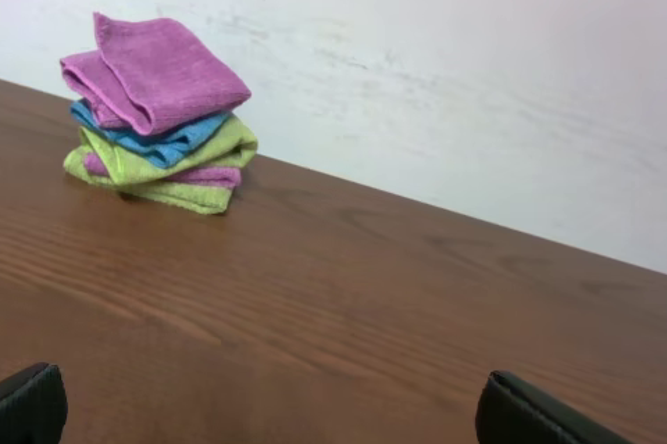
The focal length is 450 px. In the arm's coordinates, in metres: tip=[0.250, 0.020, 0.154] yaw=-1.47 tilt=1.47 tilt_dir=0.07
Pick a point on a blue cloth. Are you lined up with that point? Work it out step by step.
Blue cloth: at (164, 147)
Where the gripper would land if lowered straight down: below the image
Gap right in the image ≈ -0.074 m
Gap up in the image ≈ 0.331 m
Image right, in the arm's axes = (cos(yaw), sin(yaw)) = (cos(-1.47), sin(-1.47)) = (0.101, -0.995)
Image up, in the arm's axes = (-sin(yaw), cos(yaw)) = (0.995, 0.101)
Move = gap right × image right + gap up × image up = -0.074 × (0.101, -0.995) + 0.331 × (0.995, 0.101) = (0.322, 0.107) m
New position = tip + move = (0.250, 0.020) + (0.322, 0.107) = (0.572, 0.127) m
Distance to move = √(0.322² + 0.107²) = 0.339 m
Lined up (within 0.02 m)? 0.339 ≥ 0.02, so no
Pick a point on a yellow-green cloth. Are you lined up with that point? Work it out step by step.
Yellow-green cloth: at (134, 176)
Where the gripper would land if lowered straight down: below the image
Gap right in the image ≈ -0.096 m
Gap up in the image ≈ 0.316 m
Image right, in the arm's axes = (cos(yaw), sin(yaw)) = (cos(-1.47), sin(-1.47)) = (0.101, -0.995)
Image up, in the arm's axes = (-sin(yaw), cos(yaw)) = (0.995, 0.101)
Move = gap right × image right + gap up × image up = -0.096 × (0.101, -0.995) + 0.316 × (0.995, 0.101) = (0.305, 0.127) m
New position = tip + move = (0.250, 0.020) + (0.305, 0.127) = (0.555, 0.147) m
Distance to move = √(0.305² + 0.127²) = 0.330 m
Lined up (within 0.02 m)? 0.330 ≥ 0.02, so no
